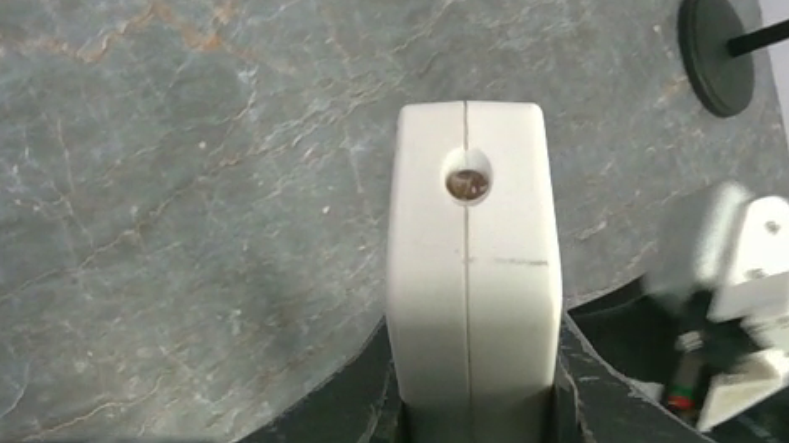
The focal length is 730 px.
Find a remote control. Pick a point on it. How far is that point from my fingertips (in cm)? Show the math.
Where the fingertips would meet: pixel (480, 317), depth ≈ 14.9 cm
Remote control: pixel (470, 255), depth ≈ 8.3 cm
Ahead = object depth − fingertip depth = 8.3 − 14.9 = -6.6 cm
Right of the fingertips ≈ 0.0 cm
Down from the fingertips ≈ -1.6 cm
Total distance = √(ahead² + right² + down²) = √((-6.6)² + 0.0² + (-1.6)²) = 6.8 cm
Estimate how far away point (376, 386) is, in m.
0.096
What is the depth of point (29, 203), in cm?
24.9
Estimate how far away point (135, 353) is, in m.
0.268
